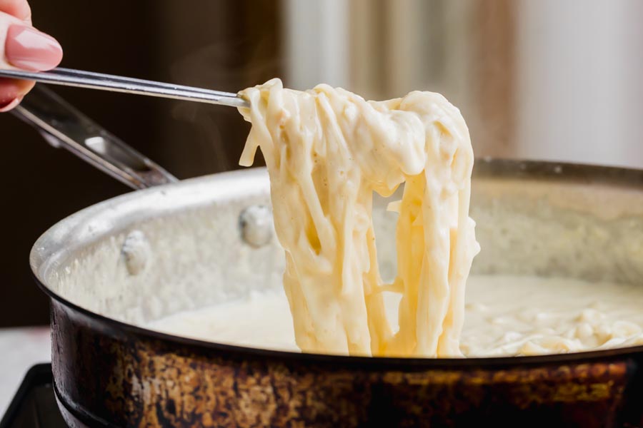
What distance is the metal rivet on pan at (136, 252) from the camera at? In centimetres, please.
44.1 cm from the camera.

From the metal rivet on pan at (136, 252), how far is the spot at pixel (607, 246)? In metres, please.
Approximately 0.179 m.

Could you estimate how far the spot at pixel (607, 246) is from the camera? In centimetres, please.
48.8 cm, roughly.

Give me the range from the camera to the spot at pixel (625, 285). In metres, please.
About 0.493 m.

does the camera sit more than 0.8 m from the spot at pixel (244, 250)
No.

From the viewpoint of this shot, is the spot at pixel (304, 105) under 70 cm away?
Yes.

